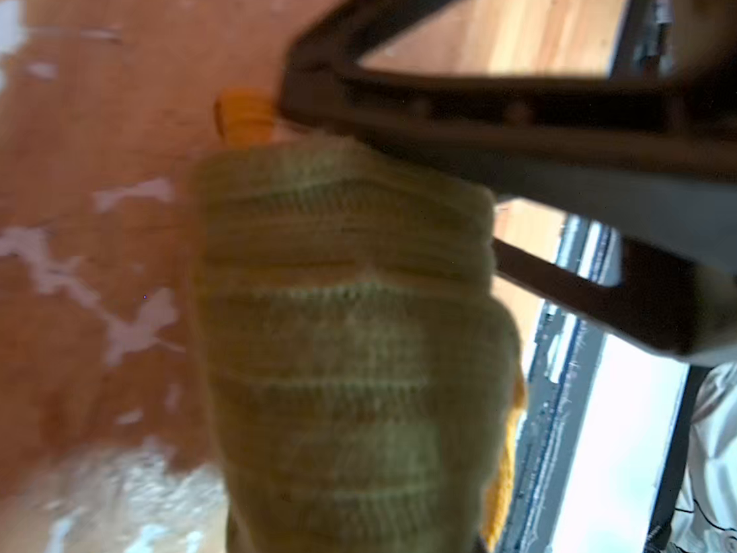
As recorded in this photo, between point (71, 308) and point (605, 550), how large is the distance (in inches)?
21.04

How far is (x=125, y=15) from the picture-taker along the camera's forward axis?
8.0cm

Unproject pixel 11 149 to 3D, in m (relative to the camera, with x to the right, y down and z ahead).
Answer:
(-0.061, -0.020, 0.074)

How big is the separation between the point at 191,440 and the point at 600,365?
0.31 m

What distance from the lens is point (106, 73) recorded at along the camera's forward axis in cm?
8.0

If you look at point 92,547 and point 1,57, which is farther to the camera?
point 92,547

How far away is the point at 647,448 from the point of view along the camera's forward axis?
524 mm

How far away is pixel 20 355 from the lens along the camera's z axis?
0.08 m

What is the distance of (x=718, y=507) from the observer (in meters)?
0.86

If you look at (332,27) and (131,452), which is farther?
(131,452)

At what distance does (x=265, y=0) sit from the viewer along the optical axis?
0.319 feet

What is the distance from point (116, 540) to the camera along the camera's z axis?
0.339 feet

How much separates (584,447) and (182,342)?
333 millimetres

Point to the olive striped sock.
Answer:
[353,368]

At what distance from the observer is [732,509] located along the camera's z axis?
33.25 inches

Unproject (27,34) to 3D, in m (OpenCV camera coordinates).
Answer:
(-0.057, -0.038, 0.071)

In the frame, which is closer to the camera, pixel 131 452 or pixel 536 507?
pixel 131 452

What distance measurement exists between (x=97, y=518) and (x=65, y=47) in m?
0.09
